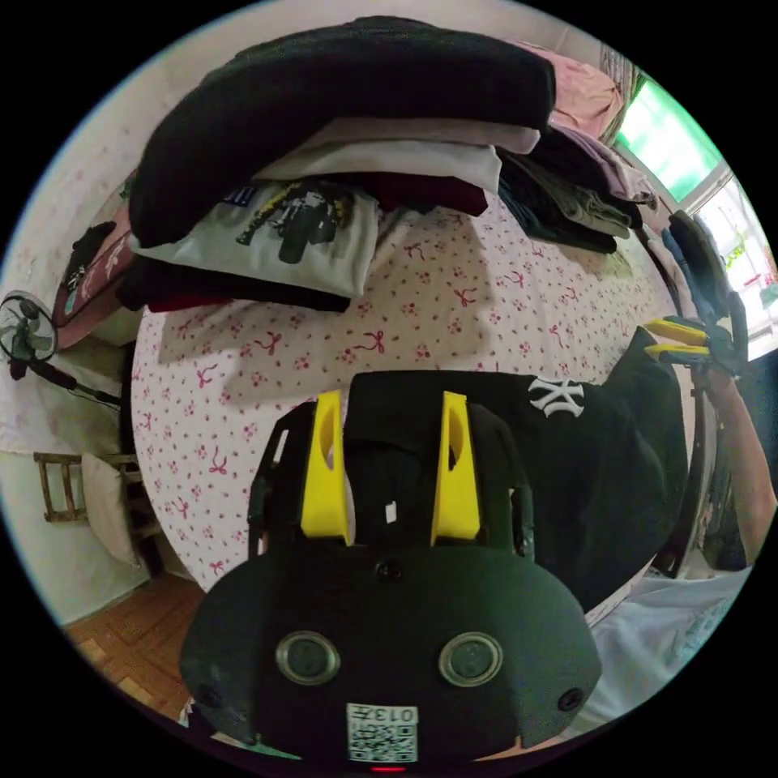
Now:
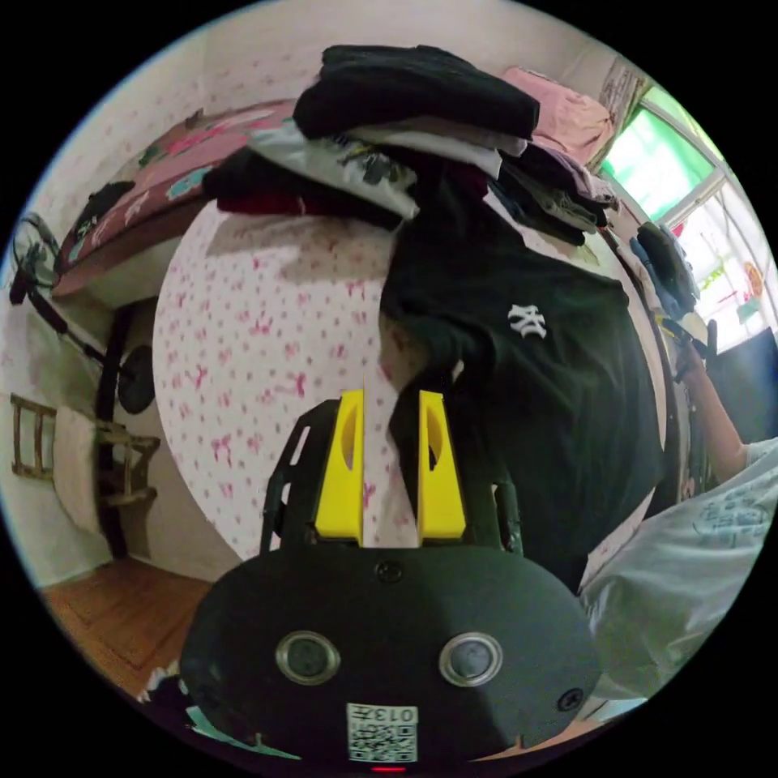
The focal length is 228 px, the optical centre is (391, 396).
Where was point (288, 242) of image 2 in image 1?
[226, 345]
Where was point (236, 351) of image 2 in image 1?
[203, 491]
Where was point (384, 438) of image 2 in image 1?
hidden
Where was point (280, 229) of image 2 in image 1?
[217, 323]
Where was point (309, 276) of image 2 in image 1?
[251, 400]
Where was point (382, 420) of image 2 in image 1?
hidden
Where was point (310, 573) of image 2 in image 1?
on the gripper
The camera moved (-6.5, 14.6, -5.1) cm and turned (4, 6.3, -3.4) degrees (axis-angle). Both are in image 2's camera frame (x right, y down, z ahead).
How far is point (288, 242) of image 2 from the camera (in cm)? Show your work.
In image 1: (226, 345)
Lens distortion: too large to triangulate
Depth ≈ 24.0 cm
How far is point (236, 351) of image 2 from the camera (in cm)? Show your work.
In image 1: (203, 491)
Lens distortion: too large to triangulate
Depth ≈ 20.1 cm
